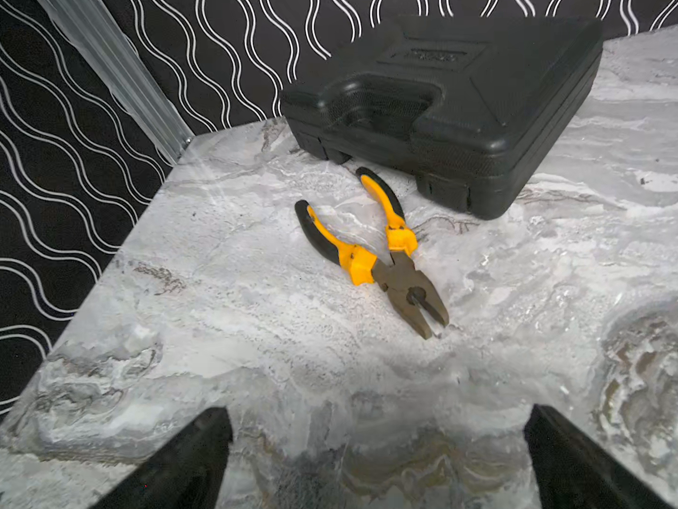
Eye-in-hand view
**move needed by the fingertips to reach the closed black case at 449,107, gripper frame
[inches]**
I'd say 1.8 in to the right, 2.8 in up and 6.8 in forward.

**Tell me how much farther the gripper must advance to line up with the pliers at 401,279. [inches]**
4.1 in more.

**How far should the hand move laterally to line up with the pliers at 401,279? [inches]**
0.5 in to the right.

